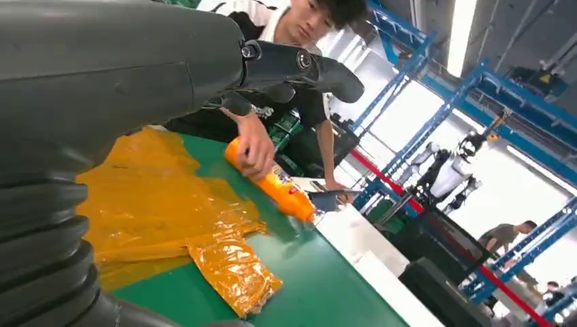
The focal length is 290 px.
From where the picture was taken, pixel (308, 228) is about 73.9 centimeters away.
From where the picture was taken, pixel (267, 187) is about 69.7 centimeters away.
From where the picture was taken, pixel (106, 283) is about 29.3 centimeters away.
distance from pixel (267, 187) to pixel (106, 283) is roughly 42.9 centimeters
